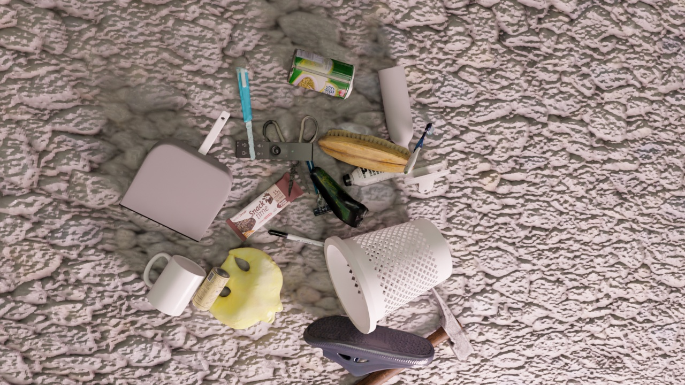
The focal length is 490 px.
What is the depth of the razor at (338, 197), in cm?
97.9
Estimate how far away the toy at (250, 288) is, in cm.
97.6
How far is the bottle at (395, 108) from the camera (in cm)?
99.0
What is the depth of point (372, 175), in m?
0.98
